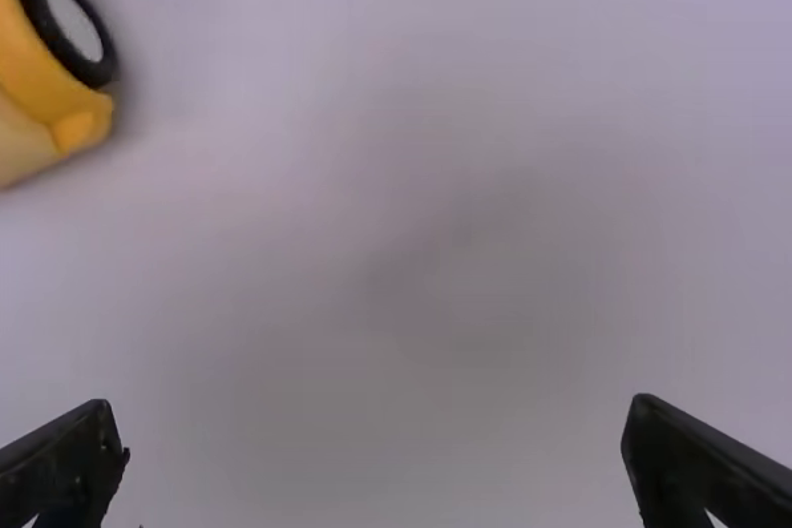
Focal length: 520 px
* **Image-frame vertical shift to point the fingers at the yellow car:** Up
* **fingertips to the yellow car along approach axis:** 0.033 m
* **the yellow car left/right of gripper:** Left
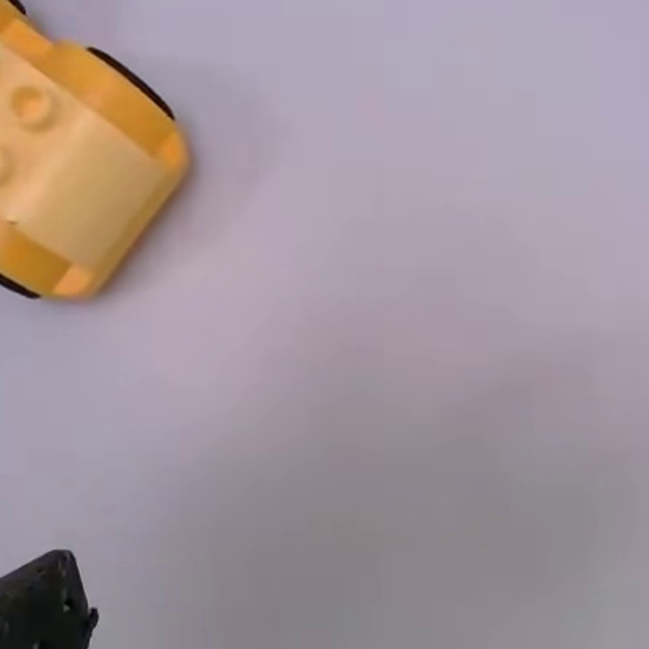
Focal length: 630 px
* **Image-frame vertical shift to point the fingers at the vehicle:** Up
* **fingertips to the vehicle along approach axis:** 0.073 m
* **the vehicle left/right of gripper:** Left
